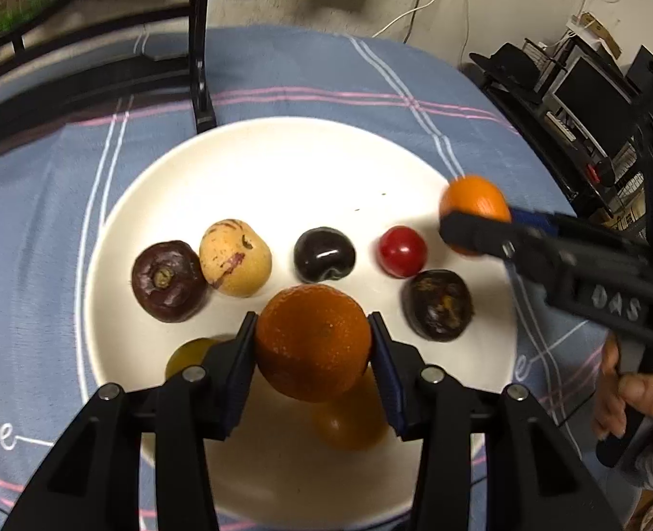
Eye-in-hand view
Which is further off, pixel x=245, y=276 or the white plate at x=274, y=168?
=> The white plate at x=274, y=168.
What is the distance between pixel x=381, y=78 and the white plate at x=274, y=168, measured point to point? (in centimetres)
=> 21.0 centimetres.
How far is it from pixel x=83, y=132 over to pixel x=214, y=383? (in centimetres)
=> 27.7 centimetres.
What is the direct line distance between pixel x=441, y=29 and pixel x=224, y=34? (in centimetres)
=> 90.8 centimetres.
